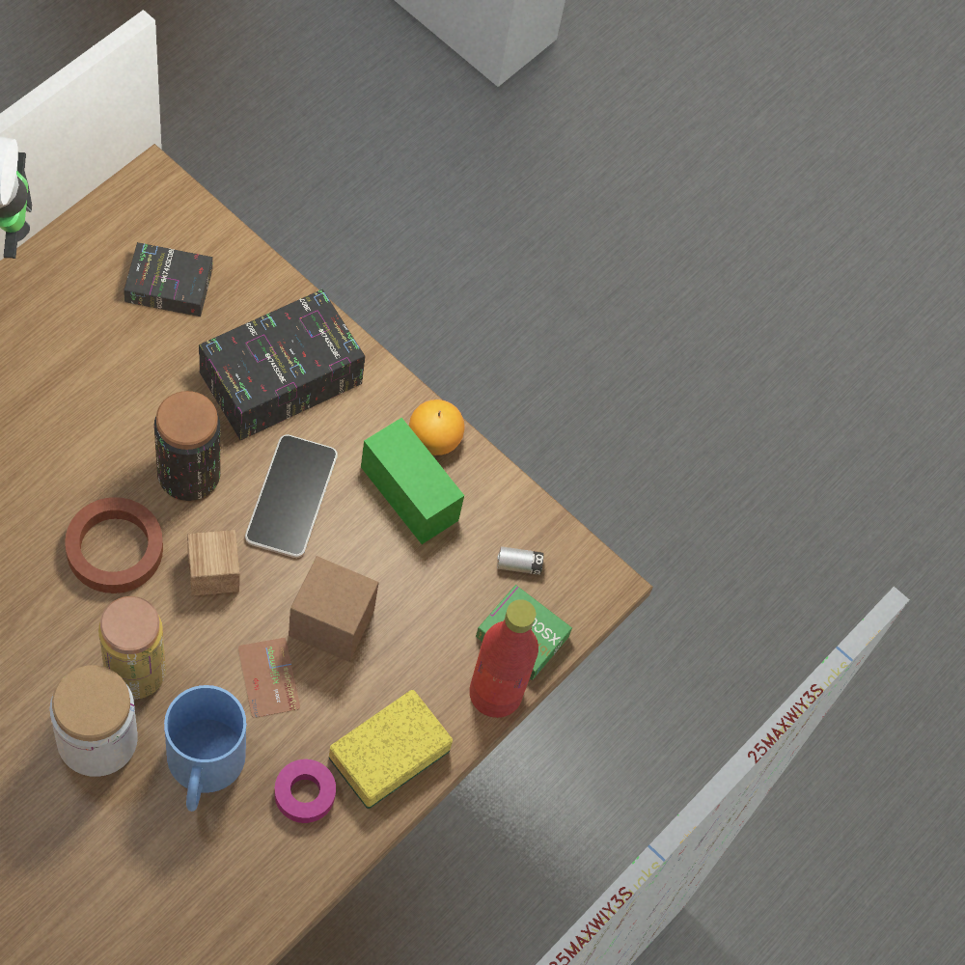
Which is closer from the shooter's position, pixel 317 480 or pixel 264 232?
pixel 317 480

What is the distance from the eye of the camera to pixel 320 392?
249.5 cm

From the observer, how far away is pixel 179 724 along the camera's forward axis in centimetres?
230.4

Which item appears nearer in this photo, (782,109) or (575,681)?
(575,681)

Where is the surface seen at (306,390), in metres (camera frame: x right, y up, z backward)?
(-0.203, 0.106, -2.469)

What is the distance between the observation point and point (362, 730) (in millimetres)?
2311

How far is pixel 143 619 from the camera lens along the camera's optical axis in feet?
7.297

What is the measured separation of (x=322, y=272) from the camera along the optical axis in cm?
353.4

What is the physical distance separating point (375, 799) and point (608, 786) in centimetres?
95.8

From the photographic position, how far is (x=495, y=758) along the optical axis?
3.198 meters

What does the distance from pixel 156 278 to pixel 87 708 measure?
58.3 centimetres

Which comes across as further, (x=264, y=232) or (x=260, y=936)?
(x=264, y=232)

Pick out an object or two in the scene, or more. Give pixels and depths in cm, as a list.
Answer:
- jar [94,721]: 219.4 cm

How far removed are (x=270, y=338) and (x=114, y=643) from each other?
17.54 inches

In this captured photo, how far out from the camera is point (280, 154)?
11.899 feet

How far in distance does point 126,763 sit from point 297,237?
1.442m

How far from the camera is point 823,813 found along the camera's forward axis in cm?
321.5

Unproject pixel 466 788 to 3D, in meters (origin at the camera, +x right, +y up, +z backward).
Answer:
(-0.024, -0.454, -3.173)
